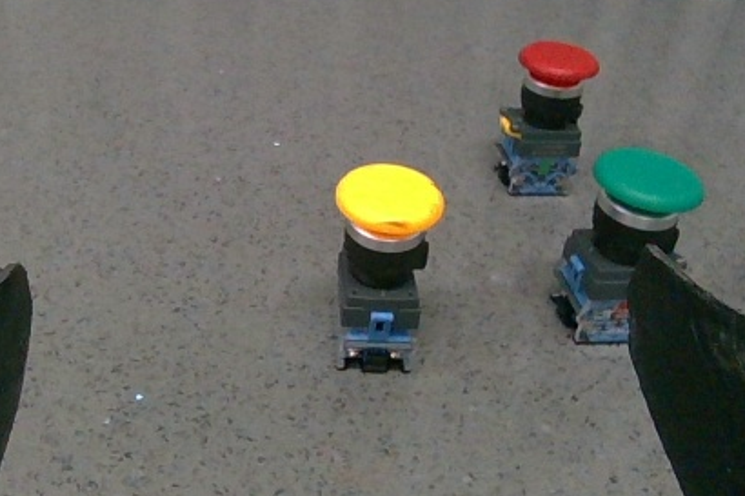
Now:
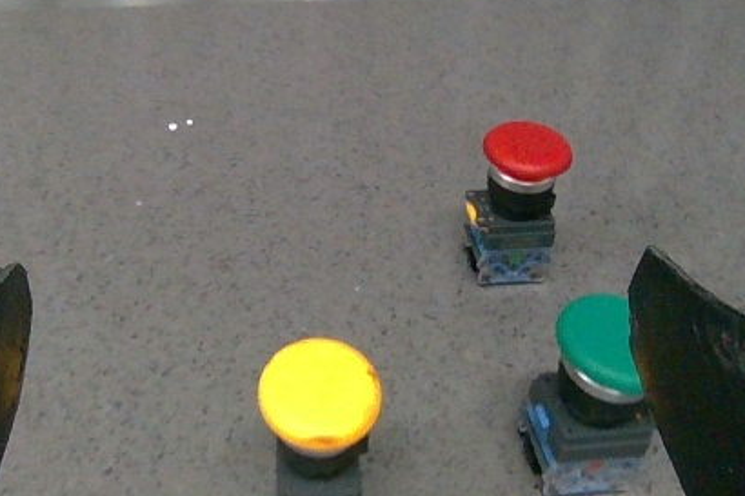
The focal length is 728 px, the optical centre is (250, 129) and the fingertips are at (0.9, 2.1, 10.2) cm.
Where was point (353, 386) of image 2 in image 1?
[419, 193]
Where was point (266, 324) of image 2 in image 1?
[316, 213]
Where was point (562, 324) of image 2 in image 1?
[598, 167]
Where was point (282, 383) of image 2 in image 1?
[356, 188]
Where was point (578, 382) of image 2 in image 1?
[614, 215]
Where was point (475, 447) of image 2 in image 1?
[512, 307]
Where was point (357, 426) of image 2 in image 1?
[424, 217]
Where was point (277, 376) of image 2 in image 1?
[351, 184]
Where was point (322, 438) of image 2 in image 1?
[394, 222]
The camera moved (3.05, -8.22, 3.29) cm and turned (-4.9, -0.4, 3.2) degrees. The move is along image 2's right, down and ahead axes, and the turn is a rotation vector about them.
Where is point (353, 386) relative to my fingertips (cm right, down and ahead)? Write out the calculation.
Match in image 1: (419, 193)
Lens distortion: small
With the camera's turn undone = (419, 193) rotated by (4.9, 0.4, -3.2) degrees = (425, 121)
Parallax in y = 121 − 386 = -265 px
Pixels from centre = 121 − 129 = -8 px
Depth = (focal length × move down − pixels from centre × move ahead) ÷ parallax = (728 × (-8.22) − (-8) × 3.29) ÷ (-265) = (-5984.16 − (-26.32)) ÷ (-265) = -5957.84 ÷ (-265) = 22.5 cm
Right of the camera = (x − centre x) × depth ÷ focal length = (353 − 250) × 22.5 ÷ 728 = 3.2 cm
Down from the camera = (y − centre y) × depth ÷ focal length = (386 − 129) × 22.5 ÷ 728 = 7.9 cm
From the fingertips = (right, down, depth) − fingertips = (3.2, 7.9, 22.5) − (0.9, 2.1, 10.2) = (2.3, 5.8, 12.3) cm
Between the fingers? no
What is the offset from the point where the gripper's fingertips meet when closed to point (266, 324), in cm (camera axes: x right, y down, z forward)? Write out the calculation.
Match in image 1: (316, 213)
Lens distortion: small
With the camera's turn undone = (316, 213) rotated by (4.9, 0.4, -3.2) degrees = (324, 147)
Parallax in y = 147 − 324 = -177 px
Pixels from centre = 147 − 129 = 18 px
Depth = (focal length × move down − pixels from centre × move ahead) ÷ parallax = (728 × (-8.22) − 18 × 3.29) ÷ (-177) = (-5984.16 − 59.22) ÷ (-177) = -6043.38 ÷ (-177) = 34.1 cm
Right of the camera = (x − centre x) × depth ÷ focal length = (266 − 250) × 34.1 ÷ 728 = 0.7 cm
Down from the camera = (y − centre y) × depth ÷ focal length = (324 − 129) × 34.1 ÷ 728 = 9.1 cm
From the fingertips = (right, down, depth) − fingertips = (0.7, 9.1, 34.1) − (0.9, 2.1, 10.2) = (-0.2, 7.0, 23.9) cm
Between the fingers? no
